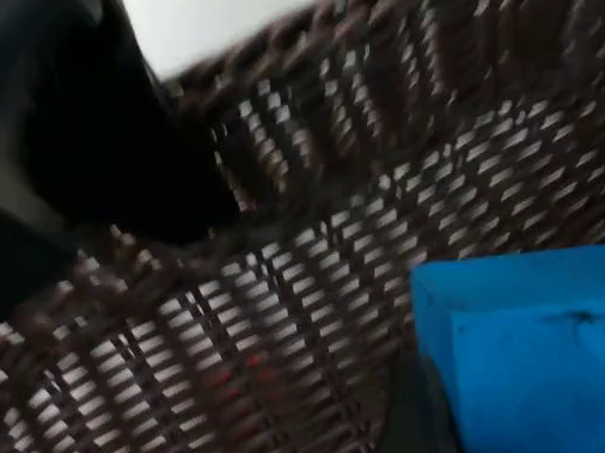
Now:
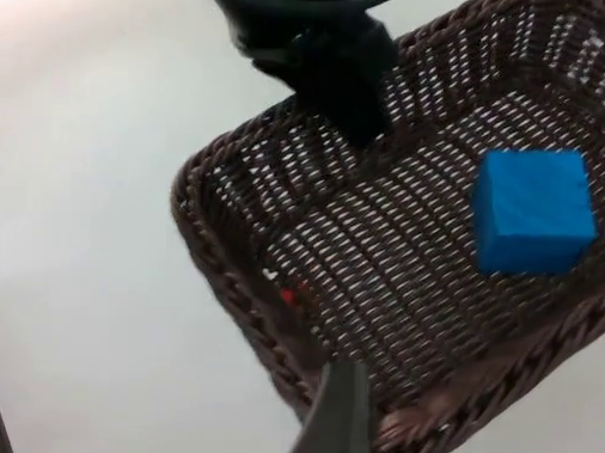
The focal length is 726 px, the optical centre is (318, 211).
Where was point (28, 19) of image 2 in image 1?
out of view
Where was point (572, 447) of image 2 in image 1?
out of view
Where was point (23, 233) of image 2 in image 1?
out of view
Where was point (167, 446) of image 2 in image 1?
out of view
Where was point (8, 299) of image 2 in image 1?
out of view
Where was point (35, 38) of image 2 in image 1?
out of view
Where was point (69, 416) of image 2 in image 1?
out of view
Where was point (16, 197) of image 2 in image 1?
out of view
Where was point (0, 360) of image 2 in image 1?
out of view
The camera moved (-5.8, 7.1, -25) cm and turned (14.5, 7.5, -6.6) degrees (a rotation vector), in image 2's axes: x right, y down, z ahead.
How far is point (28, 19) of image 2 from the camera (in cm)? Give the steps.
In image 1: out of view, so can't triangulate
Estimated depth: about 65.7 cm
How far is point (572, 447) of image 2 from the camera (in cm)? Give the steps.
In image 1: out of view, so can't triangulate
Estimated depth: about 46.9 cm
